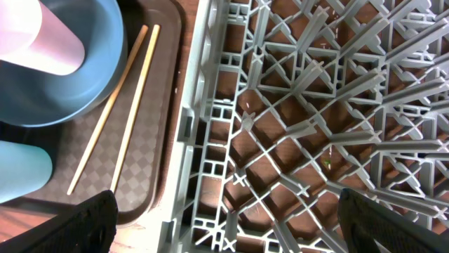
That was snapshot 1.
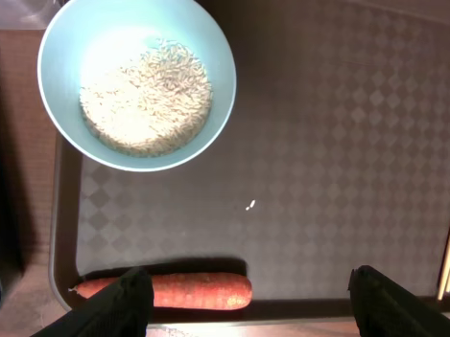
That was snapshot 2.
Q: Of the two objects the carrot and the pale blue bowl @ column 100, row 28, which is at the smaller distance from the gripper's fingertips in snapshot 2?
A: carrot
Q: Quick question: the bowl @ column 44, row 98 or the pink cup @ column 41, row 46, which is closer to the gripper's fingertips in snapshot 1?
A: pink cup
